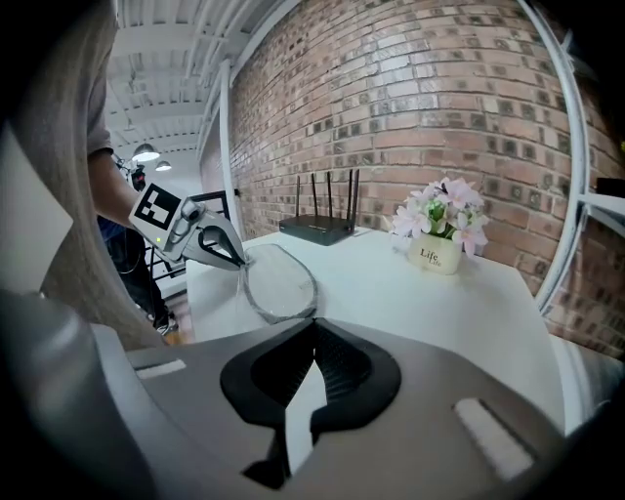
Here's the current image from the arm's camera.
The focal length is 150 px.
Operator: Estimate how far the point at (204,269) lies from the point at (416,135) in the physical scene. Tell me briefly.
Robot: They're about 73.2 cm apart.
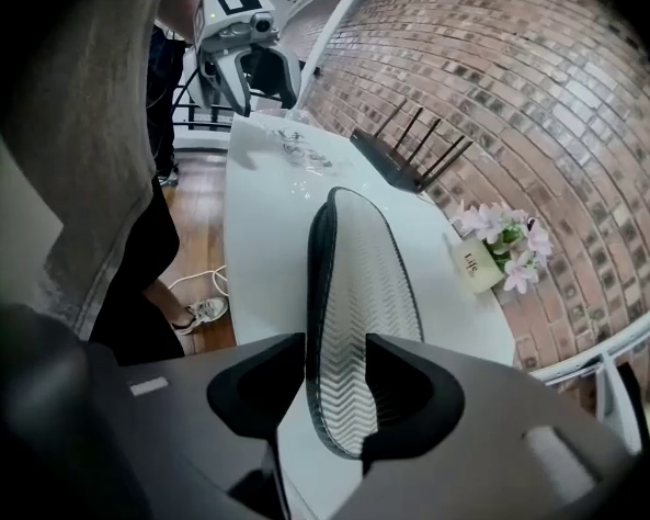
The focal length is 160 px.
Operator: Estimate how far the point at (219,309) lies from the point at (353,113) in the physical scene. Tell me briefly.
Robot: They're about 131.5 cm apart.
